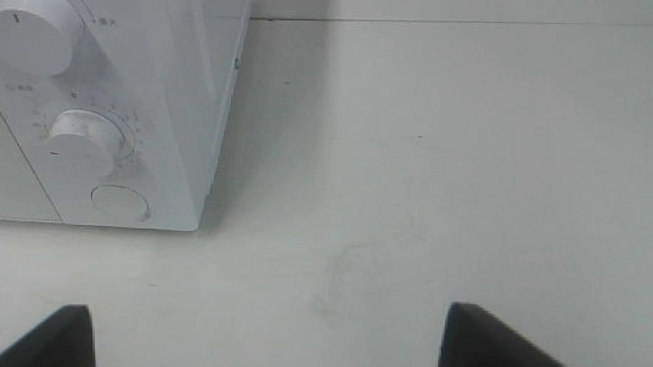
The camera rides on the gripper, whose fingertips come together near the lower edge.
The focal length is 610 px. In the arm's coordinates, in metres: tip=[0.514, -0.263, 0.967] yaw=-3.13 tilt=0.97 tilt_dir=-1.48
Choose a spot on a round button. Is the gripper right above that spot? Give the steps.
Round button: at (35, 26)
Spot straight below the gripper: below the image
Error right in the image ≈ -0.097 m
Error up in the image ≈ 0.159 m
Image right, in the arm's axes = (cos(yaw), sin(yaw)) = (cos(-3.13), sin(-3.13)) = (-1.000, -0.012)
Image up, in the arm's axes = (-sin(yaw), cos(yaw)) = (0.012, -1.000)
Move = error right × image right + error up × image up = -0.097 × (-1.000, -0.012) + 0.159 × (0.012, -1.000) = (0.099, -0.158) m
Goal = tip + move = (0.514, -0.263) + (0.099, -0.158) = (0.613, -0.421) m
Length of the move = √(0.099² + (-0.158)²) = 0.186 m
Lined up (within 0.02 m)? 0.186 ≥ 0.02, so no
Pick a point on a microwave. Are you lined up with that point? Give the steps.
Microwave: at (57, 61)
Spot straight below the gripper: below the image
Error right in the image ≈ -0.095 m
Error up in the image ≈ 0.157 m
Image right, in the arm's axes = (cos(yaw), sin(yaw)) = (cos(-3.13), sin(-3.13)) = (-1.000, -0.012)
Image up, in the arm's axes = (-sin(yaw), cos(yaw)) = (0.012, -1.000)
Move = error right × image right + error up × image up = -0.095 × (-1.000, -0.012) + 0.157 × (0.012, -1.000) = (0.097, -0.156) m
Goal = tip + move = (0.514, -0.263) + (0.097, -0.156) = (0.611, -0.419) m
Length of the move = √(0.097² + (-0.156)²) = 0.184 m
Lined up (within 0.02 m)? 0.184 ≥ 0.02, so no
